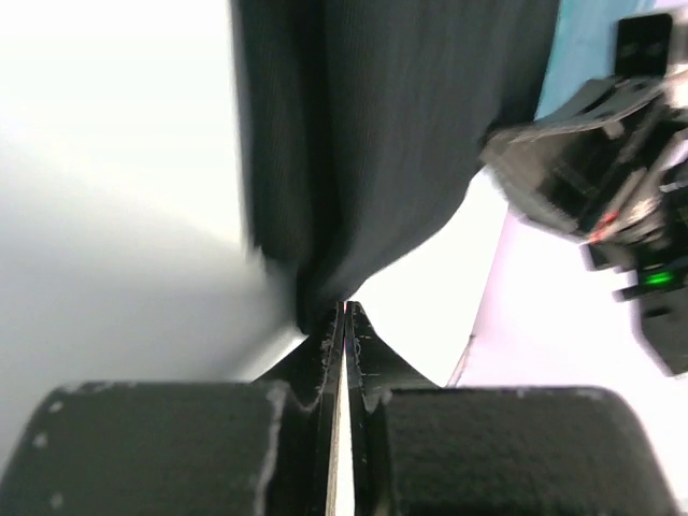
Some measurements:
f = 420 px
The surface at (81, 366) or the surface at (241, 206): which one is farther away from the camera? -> the surface at (241, 206)
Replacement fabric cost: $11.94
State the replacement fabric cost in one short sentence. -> The replacement fabric costs $11.94.
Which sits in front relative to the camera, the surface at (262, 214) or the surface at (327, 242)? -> the surface at (262, 214)
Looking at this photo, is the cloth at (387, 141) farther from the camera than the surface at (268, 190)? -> yes
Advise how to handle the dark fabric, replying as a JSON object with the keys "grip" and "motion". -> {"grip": "pinch a fold firmly between the jaws", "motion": "move slowly and avoid yanking it"}
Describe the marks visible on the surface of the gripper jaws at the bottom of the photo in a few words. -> small pale specks
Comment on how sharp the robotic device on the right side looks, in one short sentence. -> The device on the right looks blurry.
